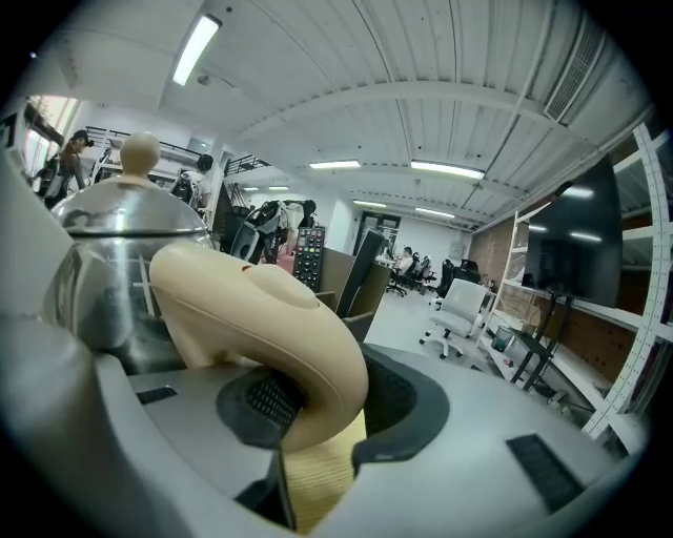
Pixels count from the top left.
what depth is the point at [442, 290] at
The point at [442, 290] sits about 3125 mm away.
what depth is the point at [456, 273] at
The point at [456, 273] sits about 2158 mm away.
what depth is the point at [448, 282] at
The point at [448, 282] sits about 3052 mm away.
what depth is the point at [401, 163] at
The point at [401, 163] sits about 3001 mm away.
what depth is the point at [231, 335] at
The point at [231, 335] sits about 62 mm away.
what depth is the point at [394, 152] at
The point at [394, 152] sits about 2678 mm away.
